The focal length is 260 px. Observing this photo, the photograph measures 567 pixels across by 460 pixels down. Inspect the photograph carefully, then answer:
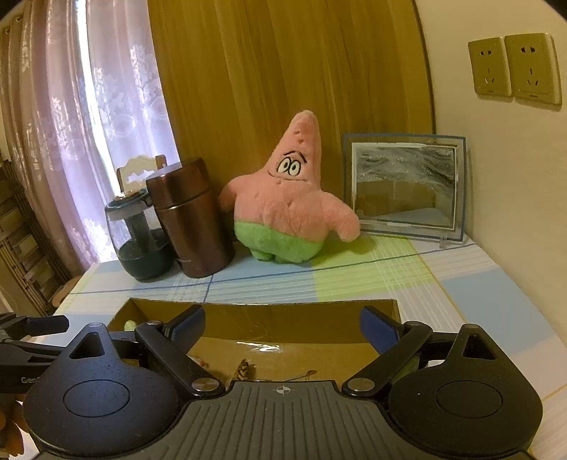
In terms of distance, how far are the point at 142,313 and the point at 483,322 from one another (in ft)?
1.46

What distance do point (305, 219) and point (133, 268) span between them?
1.088ft

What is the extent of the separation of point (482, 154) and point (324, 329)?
0.35 meters

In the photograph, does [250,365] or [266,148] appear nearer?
[250,365]

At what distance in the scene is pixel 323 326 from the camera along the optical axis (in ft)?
0.87

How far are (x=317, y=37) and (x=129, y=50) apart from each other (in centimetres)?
122.7

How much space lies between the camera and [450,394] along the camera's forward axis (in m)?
0.05

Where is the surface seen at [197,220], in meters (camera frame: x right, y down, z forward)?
(-0.139, -0.040, 0.416)

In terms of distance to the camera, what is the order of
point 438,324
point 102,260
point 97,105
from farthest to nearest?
point 102,260, point 97,105, point 438,324

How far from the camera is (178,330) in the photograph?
0.305 feet

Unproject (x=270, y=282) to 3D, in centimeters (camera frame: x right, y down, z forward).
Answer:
(-1.8, 5.8, 40.2)

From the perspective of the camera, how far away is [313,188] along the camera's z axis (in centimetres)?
39.6

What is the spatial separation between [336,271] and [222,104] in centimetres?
34.2

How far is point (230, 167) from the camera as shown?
0.47m

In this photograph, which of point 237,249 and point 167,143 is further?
point 167,143

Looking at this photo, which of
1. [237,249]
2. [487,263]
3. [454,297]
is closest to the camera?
[454,297]

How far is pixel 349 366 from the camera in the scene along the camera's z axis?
9.71 inches

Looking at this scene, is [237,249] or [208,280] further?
[237,249]

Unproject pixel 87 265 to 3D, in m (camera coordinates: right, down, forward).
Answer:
(-1.431, 0.151, 1.560)

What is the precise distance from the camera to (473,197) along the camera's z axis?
35.7 cm

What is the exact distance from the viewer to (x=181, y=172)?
38.3 cm

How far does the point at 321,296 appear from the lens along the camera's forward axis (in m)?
0.35

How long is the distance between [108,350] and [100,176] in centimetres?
161.6
